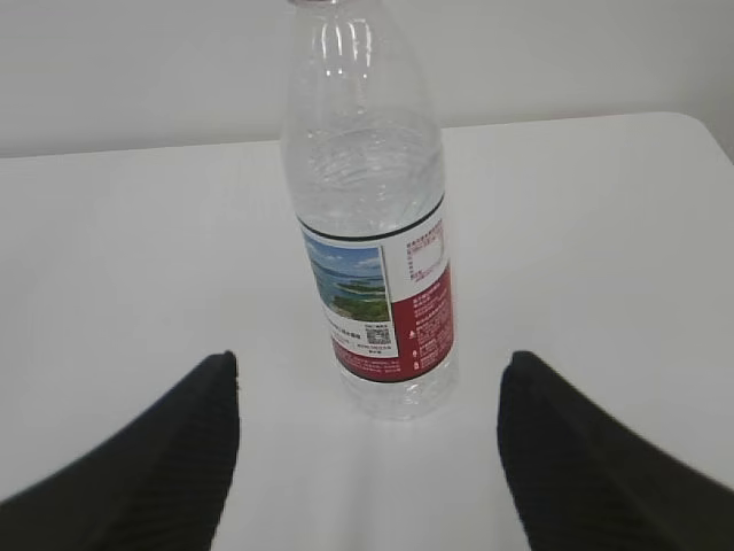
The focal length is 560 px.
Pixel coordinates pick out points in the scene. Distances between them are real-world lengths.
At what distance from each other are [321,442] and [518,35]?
14.17 inches

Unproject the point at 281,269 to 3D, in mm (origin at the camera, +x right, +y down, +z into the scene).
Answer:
(-63, 10, 402)

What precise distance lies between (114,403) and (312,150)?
21.4 centimetres

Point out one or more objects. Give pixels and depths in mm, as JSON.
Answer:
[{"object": "bottle", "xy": [369, 229], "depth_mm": 211}]

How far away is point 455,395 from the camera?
0.983ft

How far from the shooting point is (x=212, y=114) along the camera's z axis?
0.546m

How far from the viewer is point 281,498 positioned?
0.267 meters

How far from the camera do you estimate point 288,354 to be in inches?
13.40

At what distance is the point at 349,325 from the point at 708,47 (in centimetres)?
40.2

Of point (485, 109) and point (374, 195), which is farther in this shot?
point (485, 109)

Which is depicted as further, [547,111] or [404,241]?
[547,111]

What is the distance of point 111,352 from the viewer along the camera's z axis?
359 millimetres

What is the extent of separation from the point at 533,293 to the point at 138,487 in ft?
1.011

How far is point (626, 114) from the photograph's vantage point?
507mm

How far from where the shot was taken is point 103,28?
49.5cm

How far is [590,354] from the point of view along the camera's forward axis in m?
0.309

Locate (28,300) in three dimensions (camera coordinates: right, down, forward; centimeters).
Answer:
(-24.7, 3.2, 41.1)

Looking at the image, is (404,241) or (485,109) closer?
(404,241)
